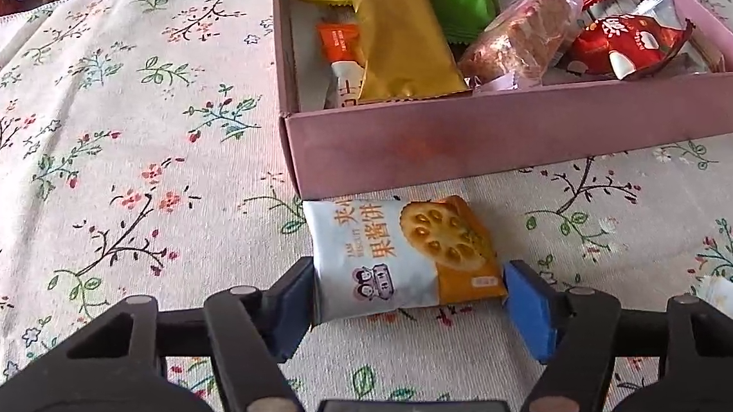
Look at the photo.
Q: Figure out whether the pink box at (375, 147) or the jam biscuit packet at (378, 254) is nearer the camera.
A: The jam biscuit packet is nearer.
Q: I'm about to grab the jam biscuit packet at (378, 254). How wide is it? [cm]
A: Best guess: 3.4 cm.
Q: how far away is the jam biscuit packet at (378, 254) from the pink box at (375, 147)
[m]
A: It's about 0.049 m.
